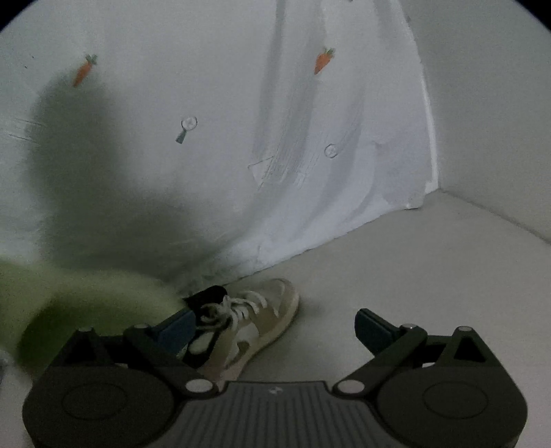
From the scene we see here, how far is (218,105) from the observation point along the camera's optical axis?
1.293 ft

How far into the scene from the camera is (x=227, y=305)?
1.075 feet

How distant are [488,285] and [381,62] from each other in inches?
19.26

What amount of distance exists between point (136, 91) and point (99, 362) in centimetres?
46.0

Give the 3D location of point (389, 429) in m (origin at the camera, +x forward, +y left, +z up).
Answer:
(0.039, -0.023, -0.037)

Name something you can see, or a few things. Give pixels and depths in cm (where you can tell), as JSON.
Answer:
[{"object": "floor", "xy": [395, 269], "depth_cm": 41.2}, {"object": "green slipper", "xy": [86, 303]}, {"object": "cloth", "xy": [310, 172], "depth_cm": 49.5}]

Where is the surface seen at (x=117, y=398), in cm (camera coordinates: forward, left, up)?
(4.5, 3.8, -3.5)

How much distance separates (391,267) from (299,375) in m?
0.25

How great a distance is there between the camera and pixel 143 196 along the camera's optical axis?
1.401 feet

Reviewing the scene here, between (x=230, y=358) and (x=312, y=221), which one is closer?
(x=230, y=358)

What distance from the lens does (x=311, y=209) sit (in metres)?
0.53

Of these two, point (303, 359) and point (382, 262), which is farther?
point (382, 262)

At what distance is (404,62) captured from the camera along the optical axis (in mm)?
416

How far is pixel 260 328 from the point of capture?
0.33 m

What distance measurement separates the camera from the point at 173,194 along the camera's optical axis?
443mm

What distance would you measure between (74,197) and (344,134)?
1.831 ft

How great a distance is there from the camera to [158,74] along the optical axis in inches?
13.25

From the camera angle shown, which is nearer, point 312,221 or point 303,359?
point 303,359
